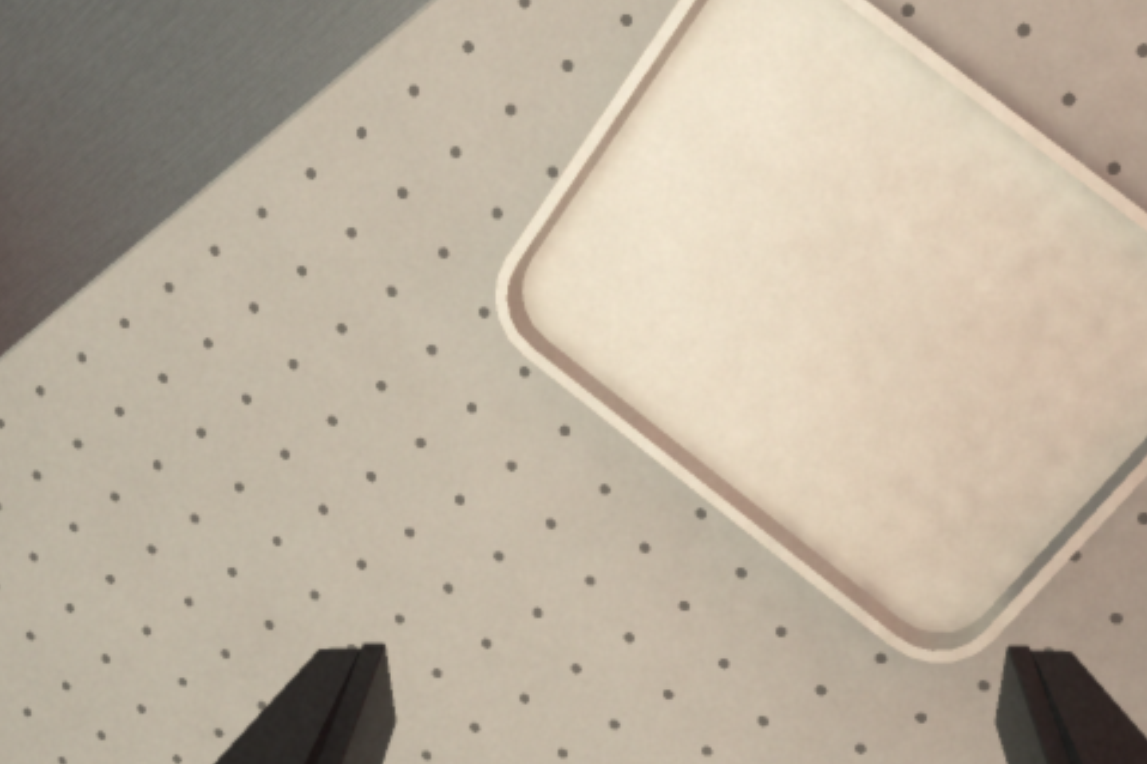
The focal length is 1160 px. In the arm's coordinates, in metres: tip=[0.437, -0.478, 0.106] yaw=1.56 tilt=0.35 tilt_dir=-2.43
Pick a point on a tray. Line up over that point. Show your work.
Tray: pixel (865, 305)
Where the gripper would land: (869, 334)
Gap right in the picture ≈ -0.001 m
Gap up in the picture ≈ 0.008 m
Picture right, in the arm's axes = (cos(yaw), sin(yaw)) = (cos(1.56), sin(1.56)) = (0.011, 1.000)
Picture up, in the arm's axes = (-sin(yaw), cos(yaw)) = (-1.000, 0.011)
Move = gap right × picture right + gap up × picture up = -0.001 × (0.011, 1.000) + 0.008 × (-1.000, 0.011) = (-0.008, -0.001) m
New position = tip + move = (0.437, -0.478) + (-0.008, -0.001) = (0.429, -0.479) m
Length of the move = √((-0.008)² + (-0.001)²) = 0.008 m
Lined up to begin with (within 0.02 m)? 0.008 < 0.02, so yes
